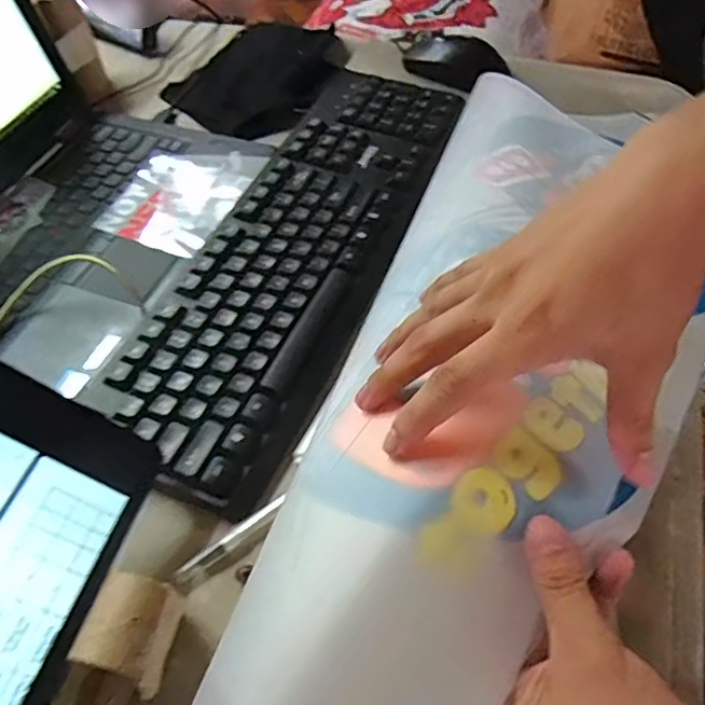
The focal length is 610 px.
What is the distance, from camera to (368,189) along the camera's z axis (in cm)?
49.9

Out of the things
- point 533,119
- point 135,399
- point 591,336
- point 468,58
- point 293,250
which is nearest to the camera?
point 591,336

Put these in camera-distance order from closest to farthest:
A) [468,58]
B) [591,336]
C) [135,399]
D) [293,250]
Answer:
[591,336]
[135,399]
[293,250]
[468,58]

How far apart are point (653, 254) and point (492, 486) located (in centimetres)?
11.5

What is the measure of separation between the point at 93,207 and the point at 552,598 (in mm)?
477

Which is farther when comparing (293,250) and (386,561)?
(293,250)

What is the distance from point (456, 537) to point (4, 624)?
0.694ft

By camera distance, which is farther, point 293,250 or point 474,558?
point 293,250

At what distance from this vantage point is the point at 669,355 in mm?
246

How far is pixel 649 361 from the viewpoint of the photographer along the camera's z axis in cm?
24.6

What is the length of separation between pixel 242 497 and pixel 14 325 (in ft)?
0.77

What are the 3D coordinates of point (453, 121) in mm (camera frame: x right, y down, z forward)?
(90, -206, 541)

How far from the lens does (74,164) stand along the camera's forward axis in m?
0.56

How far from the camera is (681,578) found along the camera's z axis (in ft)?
1.06

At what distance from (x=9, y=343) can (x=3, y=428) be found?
16.3cm

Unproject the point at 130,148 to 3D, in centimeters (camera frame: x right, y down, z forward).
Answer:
(-20.9, -19.3, 57.2)

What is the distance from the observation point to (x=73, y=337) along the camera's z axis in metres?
0.45

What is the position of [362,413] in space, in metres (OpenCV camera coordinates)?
(0.005, 0.031, 0.308)

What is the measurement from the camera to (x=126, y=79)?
66.5cm

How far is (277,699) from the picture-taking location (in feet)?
0.72

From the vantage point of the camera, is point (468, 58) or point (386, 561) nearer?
point (386, 561)

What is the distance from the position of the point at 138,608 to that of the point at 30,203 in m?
0.39

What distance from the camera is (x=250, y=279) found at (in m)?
0.44
